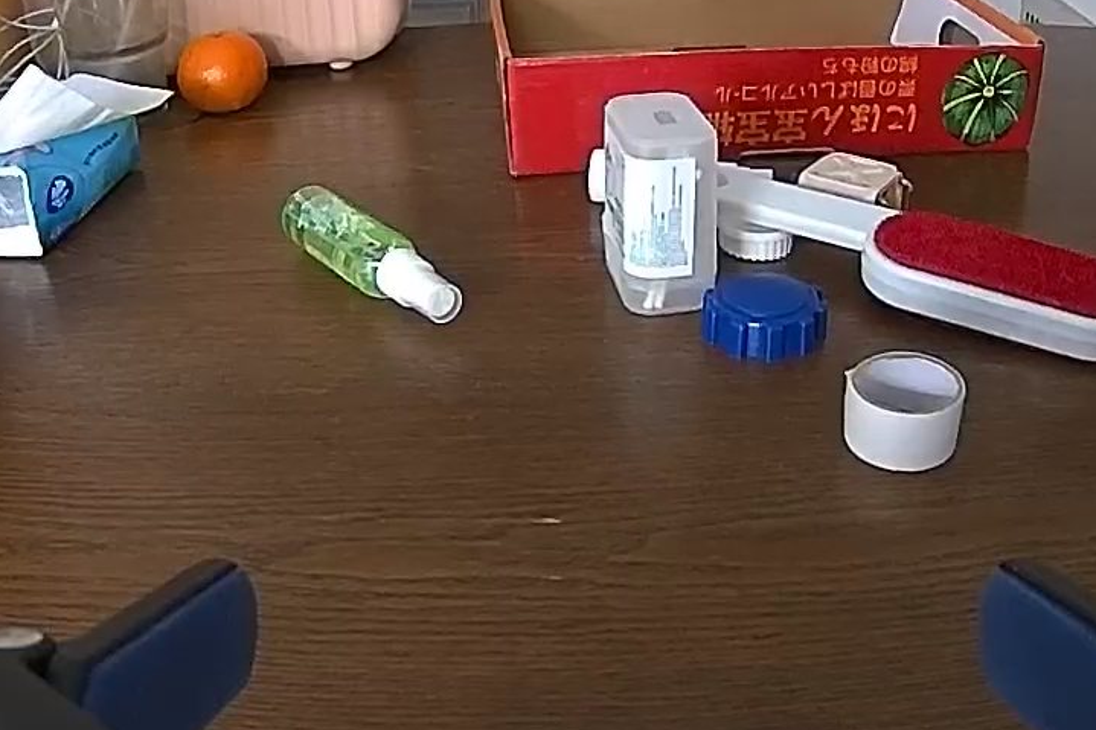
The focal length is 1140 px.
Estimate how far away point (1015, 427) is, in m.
0.43
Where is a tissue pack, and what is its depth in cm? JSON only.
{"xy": [5, 204], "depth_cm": 55.8}
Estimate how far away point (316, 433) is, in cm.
43.5
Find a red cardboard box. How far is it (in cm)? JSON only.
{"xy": [860, 60], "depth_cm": 64.3}
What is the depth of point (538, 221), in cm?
60.0
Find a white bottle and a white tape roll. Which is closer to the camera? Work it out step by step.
White bottle: pixel (657, 136), depth: about 48.8 cm
White tape roll: pixel (903, 404), depth: about 43.1 cm
Depths: 43.1 < 48.8
Answer: white tape roll
